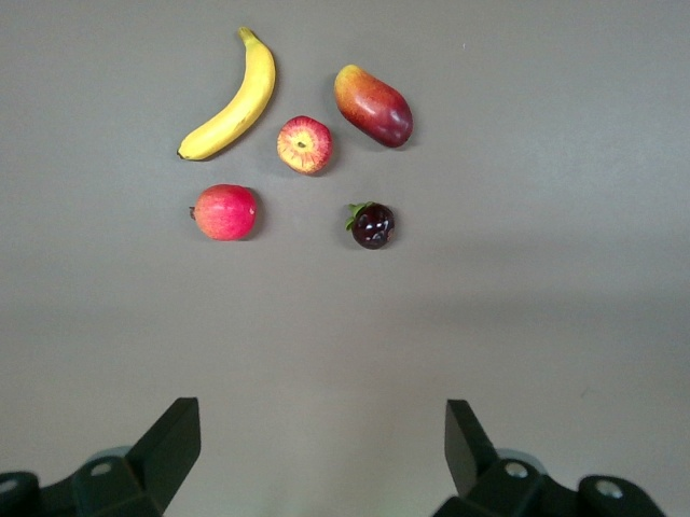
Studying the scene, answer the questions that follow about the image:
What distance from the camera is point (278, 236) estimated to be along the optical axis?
0.599m

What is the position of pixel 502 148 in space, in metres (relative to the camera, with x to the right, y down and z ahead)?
(0.212, -0.158, 0.571)

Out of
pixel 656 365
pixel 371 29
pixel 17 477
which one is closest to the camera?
pixel 17 477

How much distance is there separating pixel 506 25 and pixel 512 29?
0.010 metres

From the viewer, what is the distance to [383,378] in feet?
2.062

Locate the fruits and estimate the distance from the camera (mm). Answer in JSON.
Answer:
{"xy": [373, 226], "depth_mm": 541}

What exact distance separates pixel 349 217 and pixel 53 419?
0.569m

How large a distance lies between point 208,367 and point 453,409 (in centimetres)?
56.2

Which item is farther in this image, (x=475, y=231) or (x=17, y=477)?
(x=475, y=231)

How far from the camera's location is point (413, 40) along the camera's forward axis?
0.553 m

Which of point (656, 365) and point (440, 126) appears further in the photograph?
point (656, 365)

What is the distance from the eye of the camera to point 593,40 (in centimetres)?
54.7

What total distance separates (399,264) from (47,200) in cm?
51.6

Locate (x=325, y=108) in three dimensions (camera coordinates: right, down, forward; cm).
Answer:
(-3.2, -21.2, 57.0)

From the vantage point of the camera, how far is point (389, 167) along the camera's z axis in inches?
22.82

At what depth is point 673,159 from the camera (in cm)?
56.7

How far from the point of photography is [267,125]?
22.67 inches

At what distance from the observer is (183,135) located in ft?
1.906
